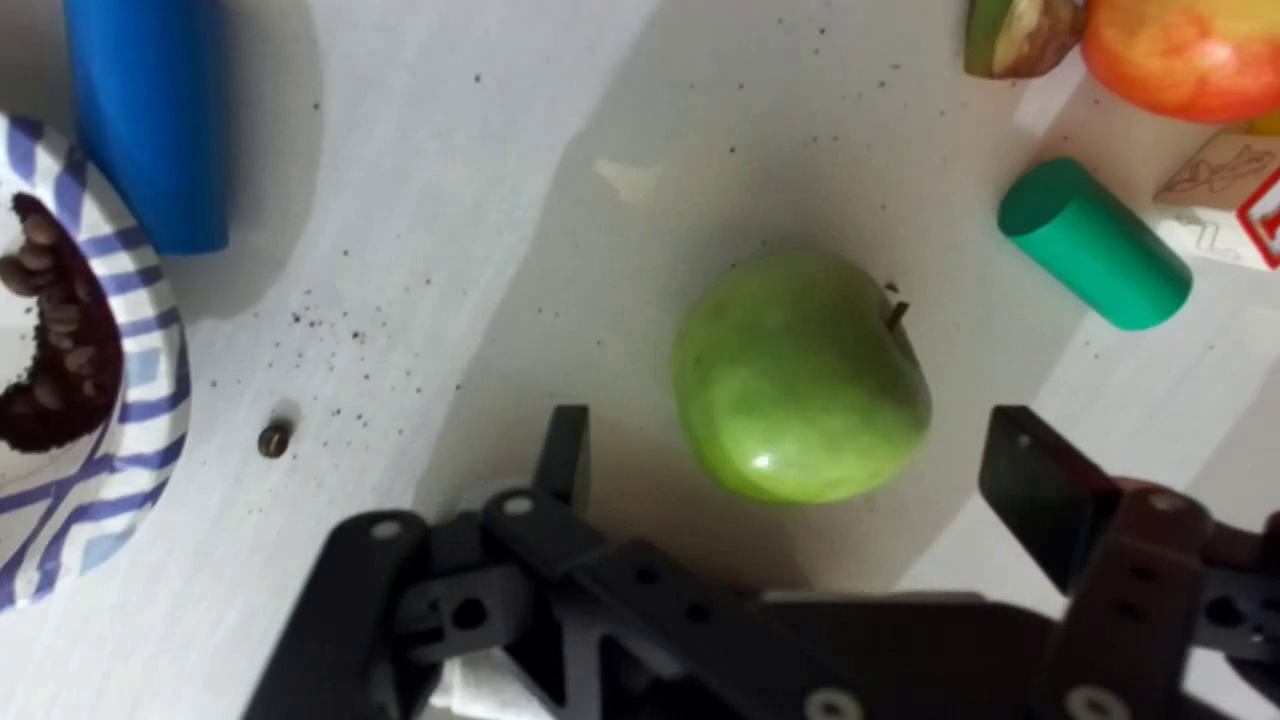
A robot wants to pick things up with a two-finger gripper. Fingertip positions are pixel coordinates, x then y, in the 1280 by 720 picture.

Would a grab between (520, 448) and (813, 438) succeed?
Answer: No

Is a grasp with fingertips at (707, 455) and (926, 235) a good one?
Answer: No

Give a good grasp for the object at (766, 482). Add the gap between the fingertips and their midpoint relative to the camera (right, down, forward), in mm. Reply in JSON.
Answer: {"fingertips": [[647, 389], [936, 351]], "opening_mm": 89, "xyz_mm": [44, 2, 215]}

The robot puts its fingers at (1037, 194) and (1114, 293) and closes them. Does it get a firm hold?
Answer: No

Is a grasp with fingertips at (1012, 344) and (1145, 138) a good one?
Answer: No

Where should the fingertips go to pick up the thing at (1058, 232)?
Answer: [[1027, 307], [1128, 181]]

